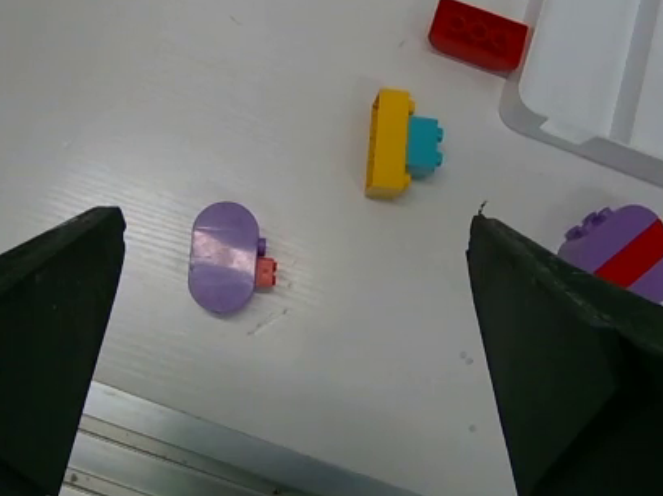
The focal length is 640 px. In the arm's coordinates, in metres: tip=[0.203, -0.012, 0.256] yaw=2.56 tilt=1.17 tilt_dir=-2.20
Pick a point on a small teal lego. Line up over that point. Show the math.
Small teal lego: at (423, 159)
Spot straight below the gripper: (263, 300)
Error right in the picture ≈ 0.095 m
Error up in the picture ≈ 0.084 m
Picture right, in the arm's axes = (cos(yaw), sin(yaw)) = (cos(2.56), sin(2.56)) = (-0.836, 0.549)
Picture up, in the arm's axes = (-sin(yaw), cos(yaw)) = (-0.549, -0.836)
Move = error right · picture right + error up · picture up = 0.095 · (-0.836, 0.549) + 0.084 · (-0.549, -0.836) = (-0.126, -0.018) m
Goal = tip + move = (0.203, -0.012) + (-0.126, -0.018) = (0.077, -0.030) m
Distance to move = √((-0.126)² + (-0.018)²) = 0.127 m
Lined up before the move (within 0.02 m)? 0.127 ≥ 0.02, so no
